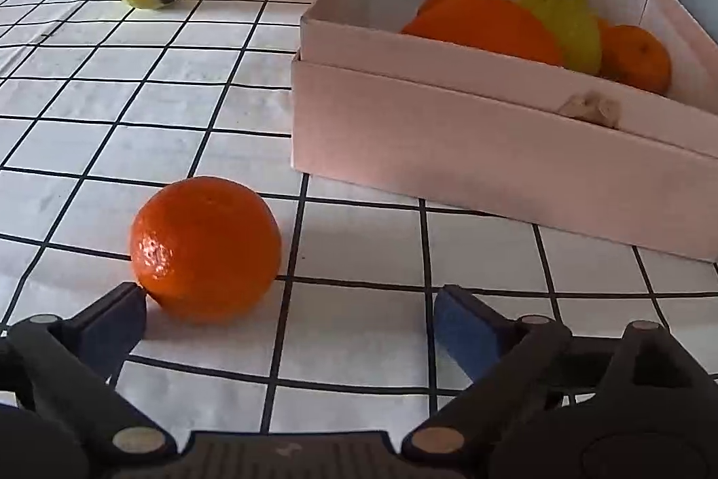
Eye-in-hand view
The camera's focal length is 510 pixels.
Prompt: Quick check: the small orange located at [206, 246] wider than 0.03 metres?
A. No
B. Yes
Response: B

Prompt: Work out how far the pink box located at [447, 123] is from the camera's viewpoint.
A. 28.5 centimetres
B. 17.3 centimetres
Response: B

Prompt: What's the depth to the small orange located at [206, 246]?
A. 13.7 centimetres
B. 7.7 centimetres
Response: A

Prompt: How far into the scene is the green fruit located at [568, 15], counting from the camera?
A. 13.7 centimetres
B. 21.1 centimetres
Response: B

